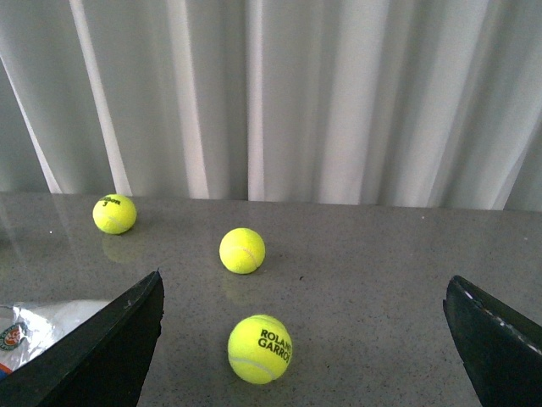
1. Is the spot at (47, 367) less than 4 centimeters from the camera? Yes or no?
No.
2. Is the spot at (508, 345) less than 5 centimeters from the camera? Yes or no?
No.
3. Is the spot at (13, 223) less than 39 centimeters from the camera? Yes or no?
No.
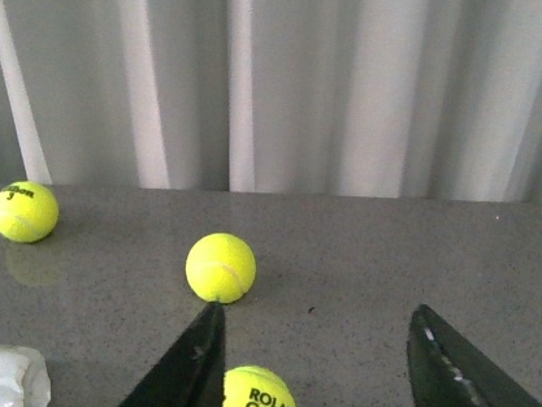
4. Is the spot at (211, 288) less than 20 centimeters from the camera? Yes or no?
No.
5. Is the spot at (3, 157) less than 43 centimeters from the camera? Yes or no?
No.
6. Is the spot at (226, 121) less than 200 centimeters from the camera? Yes or no?
Yes.
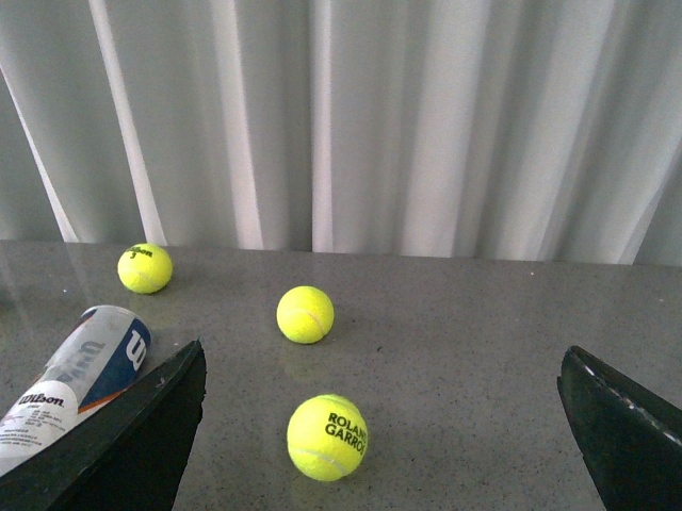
7. Is the spot at (28, 75) less than 100 centimeters from the camera? Yes or no?
Yes.
8. Is the spot at (407, 44) less than 41 centimeters from the camera? Yes or no?
No.
9. Is the spot at (513, 489) less than 90 centimeters from the camera? Yes or no?
Yes.
